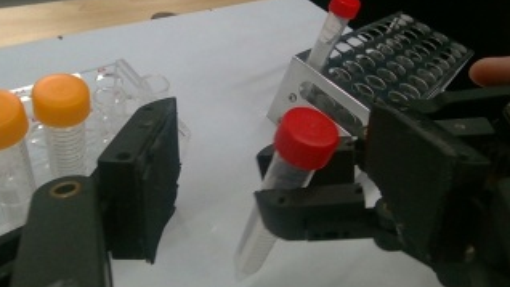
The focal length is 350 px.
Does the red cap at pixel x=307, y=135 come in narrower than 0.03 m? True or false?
True.
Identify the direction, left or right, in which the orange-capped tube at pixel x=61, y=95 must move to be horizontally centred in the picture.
Right.
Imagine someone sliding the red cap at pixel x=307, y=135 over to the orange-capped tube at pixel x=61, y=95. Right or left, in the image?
Left.
